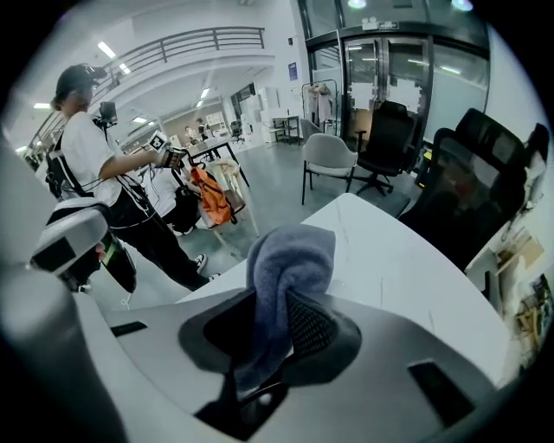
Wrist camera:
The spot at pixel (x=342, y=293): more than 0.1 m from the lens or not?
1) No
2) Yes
2
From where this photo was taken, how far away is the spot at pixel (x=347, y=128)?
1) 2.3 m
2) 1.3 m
1
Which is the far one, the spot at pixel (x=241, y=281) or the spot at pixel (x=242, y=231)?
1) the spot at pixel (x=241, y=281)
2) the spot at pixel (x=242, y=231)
2
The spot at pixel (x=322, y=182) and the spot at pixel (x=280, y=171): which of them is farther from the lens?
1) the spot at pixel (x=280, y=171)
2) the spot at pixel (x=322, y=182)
1
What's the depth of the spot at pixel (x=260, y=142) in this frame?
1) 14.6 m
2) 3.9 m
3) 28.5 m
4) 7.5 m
2
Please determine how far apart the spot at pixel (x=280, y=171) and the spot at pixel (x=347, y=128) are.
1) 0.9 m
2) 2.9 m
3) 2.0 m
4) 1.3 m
3
